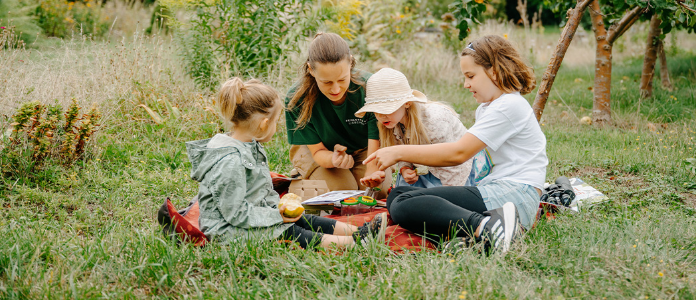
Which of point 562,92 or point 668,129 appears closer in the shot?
point 668,129

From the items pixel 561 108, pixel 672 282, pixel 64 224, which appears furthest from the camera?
pixel 561 108

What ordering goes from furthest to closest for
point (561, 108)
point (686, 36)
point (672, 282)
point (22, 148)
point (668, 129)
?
point (686, 36) > point (561, 108) > point (668, 129) > point (22, 148) > point (672, 282)

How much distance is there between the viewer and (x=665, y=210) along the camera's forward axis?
2.88 m

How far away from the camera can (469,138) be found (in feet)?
8.17

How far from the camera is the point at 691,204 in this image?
10.1 ft

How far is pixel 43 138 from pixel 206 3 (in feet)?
8.30

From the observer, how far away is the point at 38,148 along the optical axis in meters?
3.45

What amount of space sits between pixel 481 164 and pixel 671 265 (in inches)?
40.5

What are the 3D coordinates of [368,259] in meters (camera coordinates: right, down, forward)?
(0.09, 0.49, 2.20)

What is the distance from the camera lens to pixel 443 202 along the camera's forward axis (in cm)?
245

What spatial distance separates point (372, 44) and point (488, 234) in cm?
638

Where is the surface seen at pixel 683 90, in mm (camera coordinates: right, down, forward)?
(4393, -779, 6457)

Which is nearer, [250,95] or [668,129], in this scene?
[250,95]

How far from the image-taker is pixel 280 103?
2.69 meters

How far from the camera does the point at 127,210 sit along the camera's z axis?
3039 mm

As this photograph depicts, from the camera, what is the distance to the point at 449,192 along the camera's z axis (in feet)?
8.54

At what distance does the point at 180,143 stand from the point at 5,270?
8.13ft

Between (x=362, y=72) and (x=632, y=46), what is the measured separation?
36.3ft

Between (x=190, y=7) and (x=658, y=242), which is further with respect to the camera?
(x=190, y=7)

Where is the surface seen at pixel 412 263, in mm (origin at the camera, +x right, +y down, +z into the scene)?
(277, 489, 2127)

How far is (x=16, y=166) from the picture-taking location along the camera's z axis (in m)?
3.43

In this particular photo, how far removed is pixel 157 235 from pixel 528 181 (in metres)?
1.92
